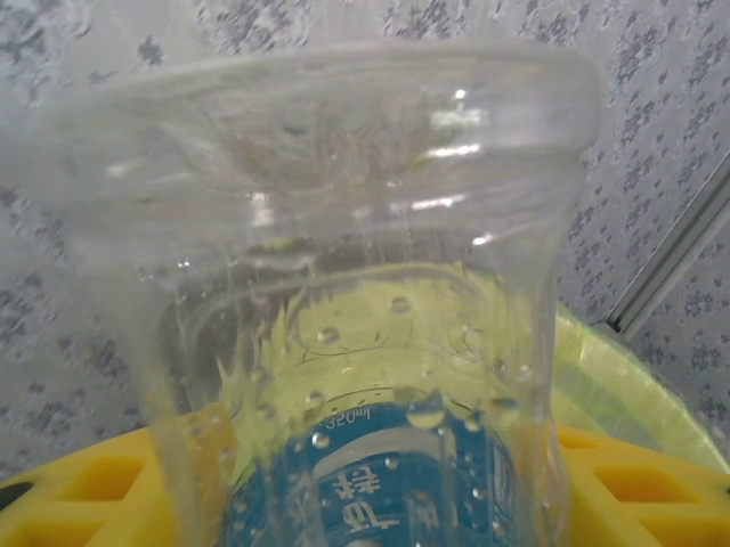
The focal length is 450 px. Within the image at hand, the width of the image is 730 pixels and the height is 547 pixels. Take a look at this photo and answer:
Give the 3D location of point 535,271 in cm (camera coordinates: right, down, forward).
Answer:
(20.5, -0.3, 55.5)

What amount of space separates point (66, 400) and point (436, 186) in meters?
0.37

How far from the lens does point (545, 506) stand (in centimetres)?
6.1

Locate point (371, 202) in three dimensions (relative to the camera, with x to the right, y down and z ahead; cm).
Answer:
(0.1, -6.0, 37.7)

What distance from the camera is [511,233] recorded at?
48.7 cm

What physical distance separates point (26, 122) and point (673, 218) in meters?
0.76

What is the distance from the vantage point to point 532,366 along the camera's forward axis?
30.6 centimetres

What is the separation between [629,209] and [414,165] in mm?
370

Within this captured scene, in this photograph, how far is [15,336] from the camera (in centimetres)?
31.9

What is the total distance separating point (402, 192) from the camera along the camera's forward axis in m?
0.38

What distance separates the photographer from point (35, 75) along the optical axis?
22.8cm

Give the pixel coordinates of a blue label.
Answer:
[399, 462]

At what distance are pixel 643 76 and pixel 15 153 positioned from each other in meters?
0.51

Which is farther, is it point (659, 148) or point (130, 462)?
point (659, 148)

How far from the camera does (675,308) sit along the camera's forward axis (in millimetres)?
733

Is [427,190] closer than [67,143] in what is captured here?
No

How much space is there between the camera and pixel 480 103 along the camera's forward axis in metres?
0.36
